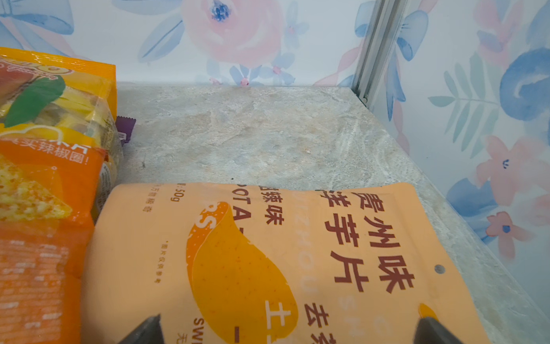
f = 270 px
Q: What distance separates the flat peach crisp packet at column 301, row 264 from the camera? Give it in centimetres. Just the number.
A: 17.8
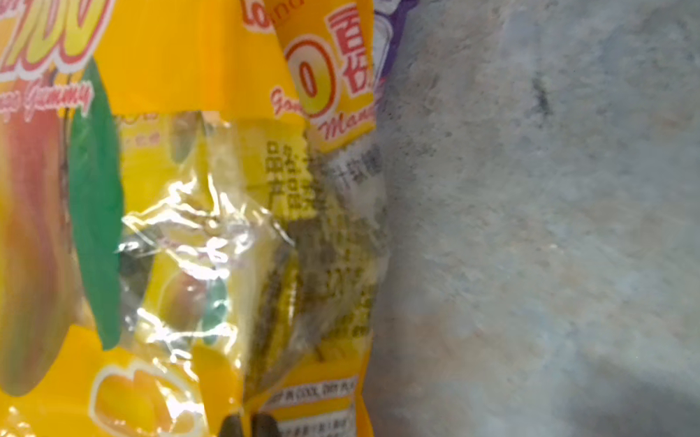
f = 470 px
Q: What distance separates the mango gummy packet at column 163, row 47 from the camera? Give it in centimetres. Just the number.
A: 8.3
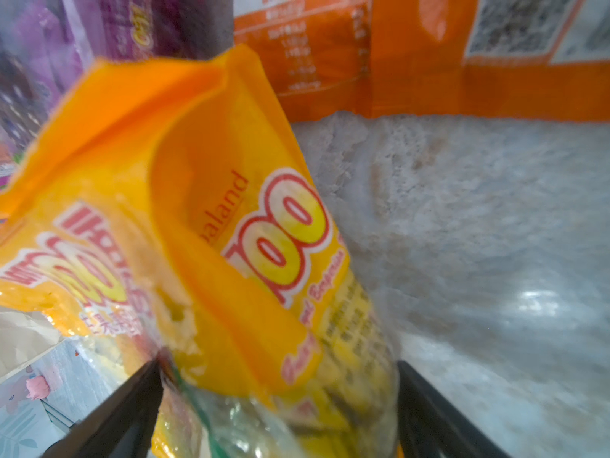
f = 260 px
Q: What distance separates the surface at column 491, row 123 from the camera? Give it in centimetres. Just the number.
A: 8.5
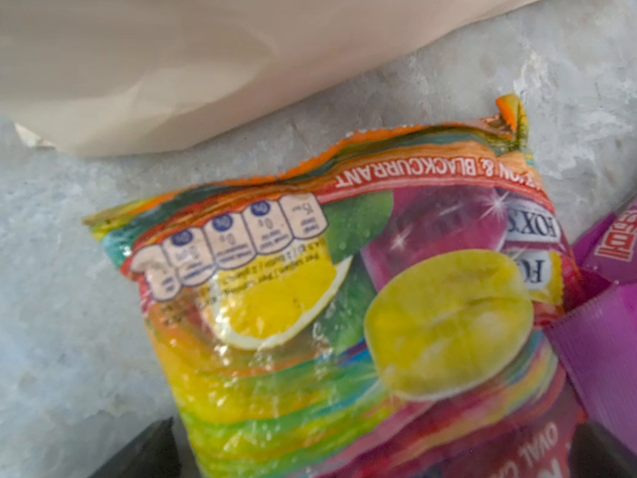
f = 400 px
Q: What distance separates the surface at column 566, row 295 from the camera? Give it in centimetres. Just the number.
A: 11.0
